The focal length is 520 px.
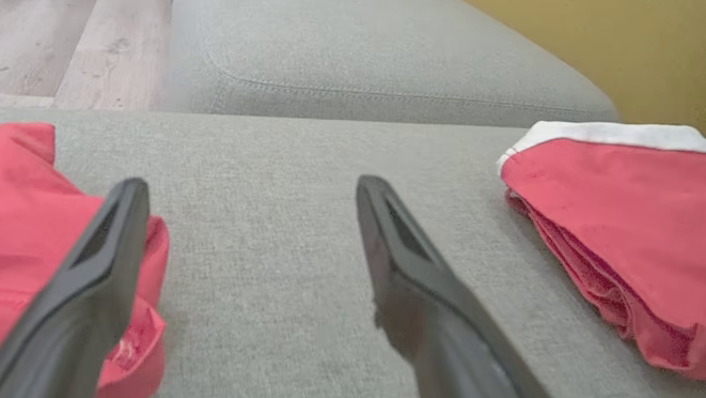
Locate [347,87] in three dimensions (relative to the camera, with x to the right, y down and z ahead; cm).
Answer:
(-0.6, -12.4, 58.5)

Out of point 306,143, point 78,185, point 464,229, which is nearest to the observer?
point 78,185

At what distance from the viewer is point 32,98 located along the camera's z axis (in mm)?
1026

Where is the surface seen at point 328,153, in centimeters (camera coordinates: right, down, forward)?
(-1.6, -3.0, 34.3)

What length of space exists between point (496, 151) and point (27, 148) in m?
0.32

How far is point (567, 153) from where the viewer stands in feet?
0.99

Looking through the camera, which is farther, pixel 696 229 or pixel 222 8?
pixel 222 8

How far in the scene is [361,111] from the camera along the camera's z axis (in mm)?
594

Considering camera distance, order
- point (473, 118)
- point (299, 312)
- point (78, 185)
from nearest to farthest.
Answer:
1. point (299, 312)
2. point (78, 185)
3. point (473, 118)

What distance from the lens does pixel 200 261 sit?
0.734 ft

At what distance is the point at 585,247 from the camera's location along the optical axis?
0.851ft

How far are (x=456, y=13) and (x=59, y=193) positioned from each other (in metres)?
0.79

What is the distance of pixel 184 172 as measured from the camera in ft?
0.92

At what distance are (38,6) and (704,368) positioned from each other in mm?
1832

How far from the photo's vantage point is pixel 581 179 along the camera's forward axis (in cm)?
29.0

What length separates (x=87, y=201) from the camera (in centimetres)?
17.5

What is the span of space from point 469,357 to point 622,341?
20.4cm

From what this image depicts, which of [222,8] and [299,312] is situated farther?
[222,8]

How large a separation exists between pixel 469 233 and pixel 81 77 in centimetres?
116.3

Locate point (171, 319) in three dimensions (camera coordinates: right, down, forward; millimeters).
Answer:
(-69, 46, 195)

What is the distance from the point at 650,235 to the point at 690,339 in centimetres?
5.2

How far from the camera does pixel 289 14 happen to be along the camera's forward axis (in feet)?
2.21

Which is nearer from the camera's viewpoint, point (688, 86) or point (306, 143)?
point (306, 143)
